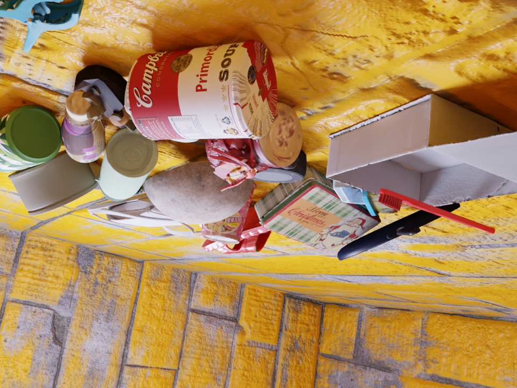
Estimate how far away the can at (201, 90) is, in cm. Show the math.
Edge pixels: (125, 92), (277, 88)
True size across the view ≈ 14.4 cm
Size in the image = √((277 − 125)² + (92 − 88)²) = 152 px
Focal length ≈ 490 px
Depth = focal length × true size ÷ size in the image = 490 × 14.4 ÷ 152 = 46.4 cm
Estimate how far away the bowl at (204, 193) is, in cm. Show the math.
Edge pixels: (152, 176), (237, 211)
True size across the view ≈ 14.4 cm
Size in the image = √((237 − 152)² + (211 − 176)²) = 92 px
Depth = focal length × true size ÷ size in the image = 490 × 14.4 ÷ 92 = 76.7 cm
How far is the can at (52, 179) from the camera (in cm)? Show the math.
Edge pixels: (19, 197), (90, 166)
True size across the view ≈ 12.9 cm
Size in the image = √((90 − 19)² + (197 − 166)²) = 77 px
Depth = focal length × true size ÷ size in the image = 490 × 12.9 ÷ 77 = 82.1 cm
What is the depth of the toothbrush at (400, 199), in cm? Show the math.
Edge pixels: (379, 193), (493, 233)
True size across the view ≈ 14.3 cm
Size in the image = √((493 − 379)² + (233 − 193)²) = 121 px
Depth = focal length × true size ÷ size in the image = 490 × 14.3 ÷ 121 = 57.9 cm
